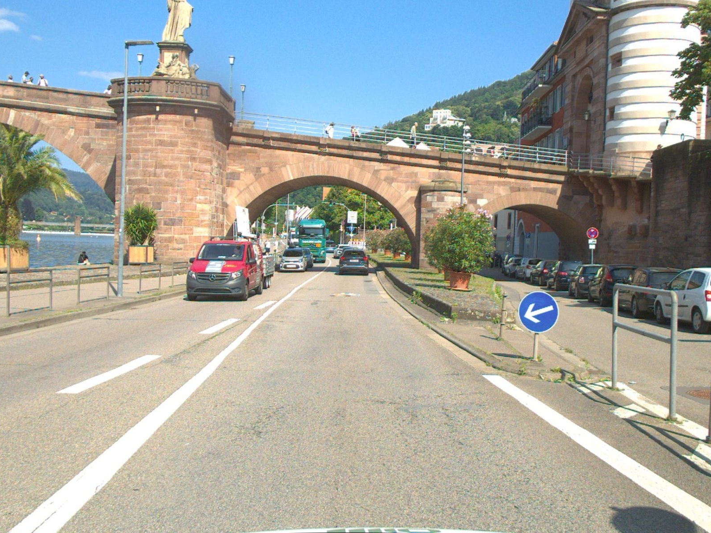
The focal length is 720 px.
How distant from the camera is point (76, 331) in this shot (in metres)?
14.3

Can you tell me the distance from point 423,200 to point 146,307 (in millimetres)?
24653

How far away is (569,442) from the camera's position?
20.4ft

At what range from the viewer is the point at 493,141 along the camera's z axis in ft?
139

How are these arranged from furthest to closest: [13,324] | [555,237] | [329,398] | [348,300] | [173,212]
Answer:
1. [555,237]
2. [173,212]
3. [348,300]
4. [13,324]
5. [329,398]

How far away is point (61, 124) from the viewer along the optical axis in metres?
42.9

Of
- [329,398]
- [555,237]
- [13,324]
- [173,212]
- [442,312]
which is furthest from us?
[555,237]

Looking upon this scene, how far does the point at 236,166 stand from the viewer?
4309cm

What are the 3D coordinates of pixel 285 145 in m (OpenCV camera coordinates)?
(-4.21, -6.92, 42.85)

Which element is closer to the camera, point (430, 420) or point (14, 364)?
point (430, 420)

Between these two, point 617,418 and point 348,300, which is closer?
point 617,418

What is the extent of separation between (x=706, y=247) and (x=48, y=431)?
904 inches

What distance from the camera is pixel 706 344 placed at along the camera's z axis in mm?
14061

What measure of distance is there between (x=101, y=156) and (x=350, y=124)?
15.1 m

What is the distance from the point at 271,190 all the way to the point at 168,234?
843 cm

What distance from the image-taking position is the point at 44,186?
26.6 m

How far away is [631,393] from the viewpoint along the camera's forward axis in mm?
8633

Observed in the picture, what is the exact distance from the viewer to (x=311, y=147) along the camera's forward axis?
42.8m

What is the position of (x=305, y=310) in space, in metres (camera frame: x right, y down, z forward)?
(-1.36, 1.13, 19.44)

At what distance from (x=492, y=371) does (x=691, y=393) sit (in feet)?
8.14

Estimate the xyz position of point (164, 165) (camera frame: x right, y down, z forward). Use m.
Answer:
(-10.12, -5.09, 37.81)

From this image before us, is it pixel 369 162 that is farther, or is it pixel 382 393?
pixel 369 162

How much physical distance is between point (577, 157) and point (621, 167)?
822cm
